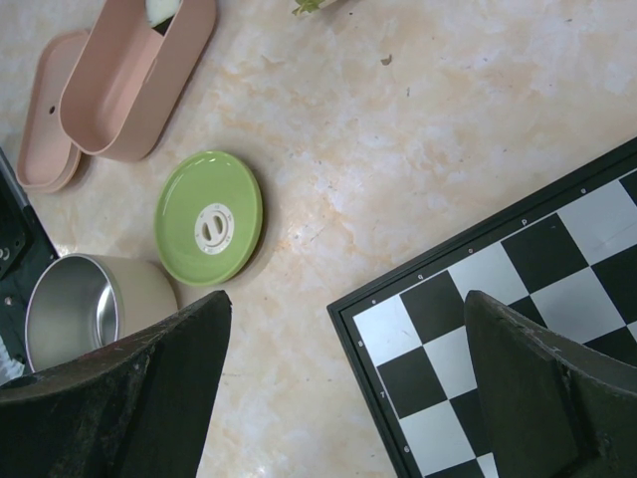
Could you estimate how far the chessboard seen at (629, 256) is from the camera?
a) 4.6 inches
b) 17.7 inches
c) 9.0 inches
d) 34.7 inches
c) 9.0 inches
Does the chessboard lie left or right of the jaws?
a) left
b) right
b) right
